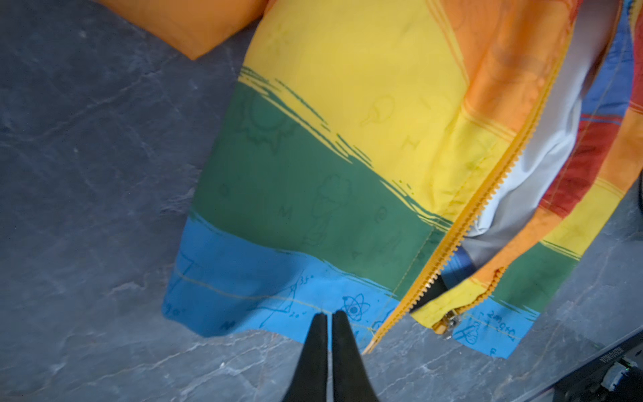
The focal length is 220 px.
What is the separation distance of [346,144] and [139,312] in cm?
12.0

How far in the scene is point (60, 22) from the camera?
80 millimetres

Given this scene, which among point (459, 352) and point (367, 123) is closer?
point (367, 123)

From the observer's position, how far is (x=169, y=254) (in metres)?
0.105

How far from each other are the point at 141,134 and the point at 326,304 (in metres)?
0.112

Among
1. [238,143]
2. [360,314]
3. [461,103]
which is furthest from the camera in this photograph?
[360,314]

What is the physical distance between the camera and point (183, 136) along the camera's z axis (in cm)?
9.7

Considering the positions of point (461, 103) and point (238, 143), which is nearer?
point (238, 143)

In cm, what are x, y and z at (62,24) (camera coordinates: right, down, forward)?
(-9.3, -5.7, 8.0)

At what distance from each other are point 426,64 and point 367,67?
2.7 cm

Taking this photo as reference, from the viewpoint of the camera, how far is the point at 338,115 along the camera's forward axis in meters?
0.090

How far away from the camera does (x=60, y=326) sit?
3.82 inches

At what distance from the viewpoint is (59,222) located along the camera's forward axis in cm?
9.0

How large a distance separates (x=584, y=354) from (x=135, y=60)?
47.2cm

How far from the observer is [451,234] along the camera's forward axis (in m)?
0.135

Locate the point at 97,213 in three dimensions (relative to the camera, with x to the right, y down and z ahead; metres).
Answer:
(-0.095, 0.006, 0.093)

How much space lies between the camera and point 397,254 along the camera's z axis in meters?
0.129
